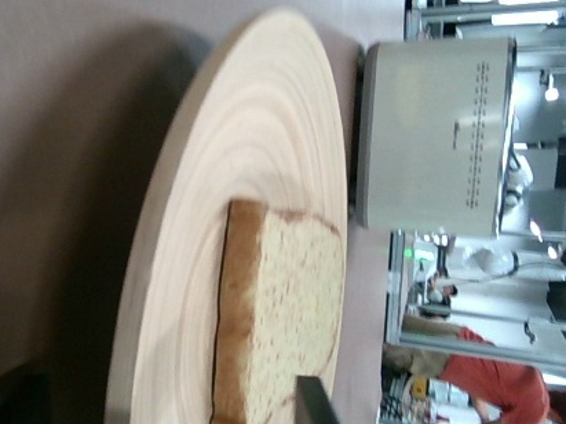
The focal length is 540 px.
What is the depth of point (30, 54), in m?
0.149
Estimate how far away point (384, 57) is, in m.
0.686
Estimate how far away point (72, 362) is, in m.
0.174
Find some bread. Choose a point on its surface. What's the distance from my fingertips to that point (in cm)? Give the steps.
Where the fingertips would meet: at (170, 416), depth: about 16.4 cm
Bread: at (280, 291), depth: about 28.6 cm
Ahead = object depth - fingertip depth = 28.6 - 16.4 = 12.2 cm
Right of the fingertips: about 5.1 cm
Down from the fingertips: about -2.2 cm
Total distance = sqrt(ahead^2 + right^2 + down^2) = sqrt(12.2^2 + 5.1^2 + (-2.2)^2) = 13.4 cm
